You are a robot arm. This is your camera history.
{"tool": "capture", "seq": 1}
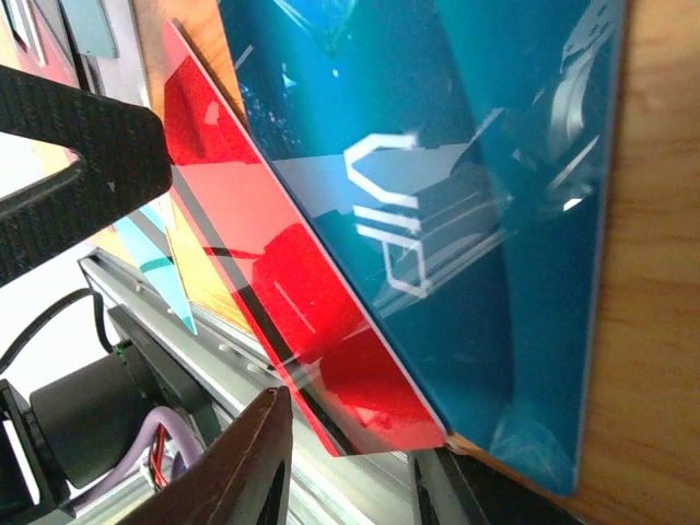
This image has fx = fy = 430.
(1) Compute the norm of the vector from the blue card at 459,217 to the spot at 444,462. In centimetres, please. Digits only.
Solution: 4.3
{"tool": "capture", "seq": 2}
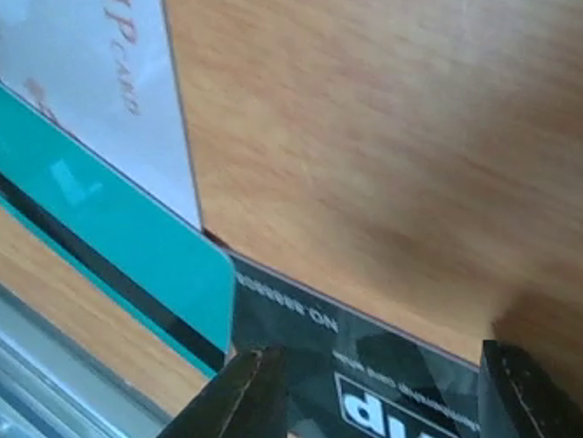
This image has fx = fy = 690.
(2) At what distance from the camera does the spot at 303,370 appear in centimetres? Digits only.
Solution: 13.6
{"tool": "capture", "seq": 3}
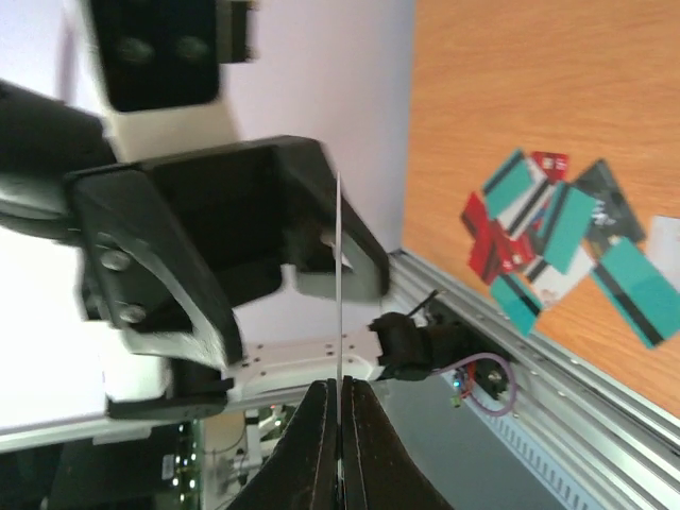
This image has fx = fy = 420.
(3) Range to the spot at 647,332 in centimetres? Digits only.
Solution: 34.9
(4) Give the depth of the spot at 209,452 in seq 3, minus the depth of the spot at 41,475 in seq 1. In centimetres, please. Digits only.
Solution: 76.6
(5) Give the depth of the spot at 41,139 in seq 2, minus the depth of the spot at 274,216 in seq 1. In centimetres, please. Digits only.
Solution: 7.4
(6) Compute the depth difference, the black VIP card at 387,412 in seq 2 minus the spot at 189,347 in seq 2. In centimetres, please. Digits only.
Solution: -4.0
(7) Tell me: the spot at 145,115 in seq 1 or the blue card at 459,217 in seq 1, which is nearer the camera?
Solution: blue card at 459,217 in seq 1
